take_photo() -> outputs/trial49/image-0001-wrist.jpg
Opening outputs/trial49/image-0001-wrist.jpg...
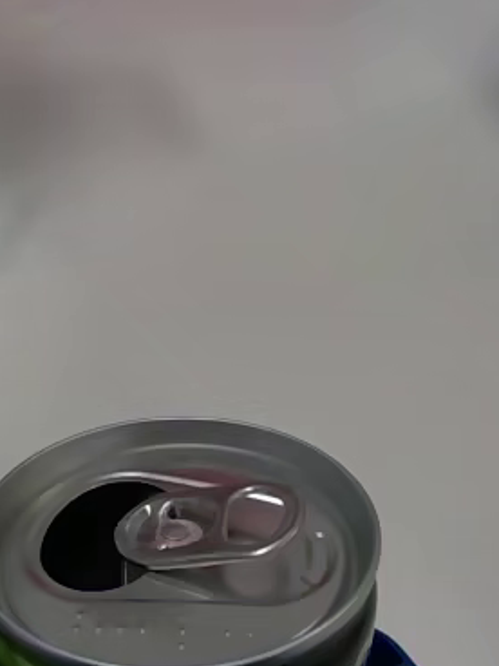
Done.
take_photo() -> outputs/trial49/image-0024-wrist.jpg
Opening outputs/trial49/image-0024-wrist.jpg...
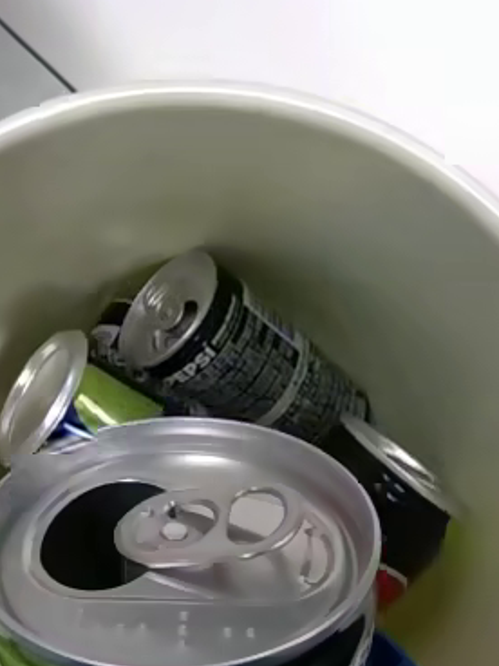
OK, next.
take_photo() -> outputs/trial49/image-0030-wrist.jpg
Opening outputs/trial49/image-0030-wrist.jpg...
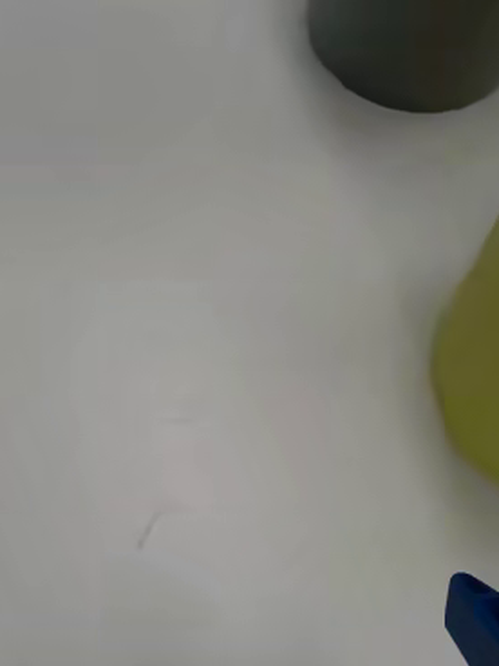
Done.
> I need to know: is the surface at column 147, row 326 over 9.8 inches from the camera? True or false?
True.
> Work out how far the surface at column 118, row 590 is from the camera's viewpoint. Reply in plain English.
The camera is 14.7 inches from the surface at column 118, row 590.
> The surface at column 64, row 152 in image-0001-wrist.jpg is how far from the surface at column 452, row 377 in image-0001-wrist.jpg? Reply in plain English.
Roughly 12.3 inches in a straight line.
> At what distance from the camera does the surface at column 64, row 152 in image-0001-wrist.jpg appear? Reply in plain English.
About 19.2 inches from the camera.
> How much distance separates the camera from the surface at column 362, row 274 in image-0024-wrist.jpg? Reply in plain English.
Roughly 9.4 inches from the viewpoint.
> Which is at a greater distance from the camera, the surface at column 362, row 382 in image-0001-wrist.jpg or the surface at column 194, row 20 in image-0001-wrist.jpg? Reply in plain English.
Farther: the surface at column 194, row 20 in image-0001-wrist.jpg
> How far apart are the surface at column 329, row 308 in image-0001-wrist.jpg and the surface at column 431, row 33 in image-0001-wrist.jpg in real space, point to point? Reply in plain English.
It comes to 12.1 inches.
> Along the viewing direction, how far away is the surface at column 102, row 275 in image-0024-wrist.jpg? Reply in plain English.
It's roughly 10.7 inches from the lens.
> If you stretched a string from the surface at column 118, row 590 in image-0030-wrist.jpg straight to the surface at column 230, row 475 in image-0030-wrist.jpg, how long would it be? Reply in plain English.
~3.6 inches
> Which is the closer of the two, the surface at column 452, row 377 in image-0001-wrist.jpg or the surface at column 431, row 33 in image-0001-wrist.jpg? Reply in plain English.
The surface at column 452, row 377 in image-0001-wrist.jpg is closer.
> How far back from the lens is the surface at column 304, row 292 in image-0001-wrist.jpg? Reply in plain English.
Approximately 14.0 inches.
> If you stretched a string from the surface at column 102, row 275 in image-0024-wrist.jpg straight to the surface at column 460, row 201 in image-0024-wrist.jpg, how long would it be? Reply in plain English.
I get 5.6 inches.
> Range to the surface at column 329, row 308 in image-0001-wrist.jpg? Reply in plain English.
I'd say 13.6 inches.
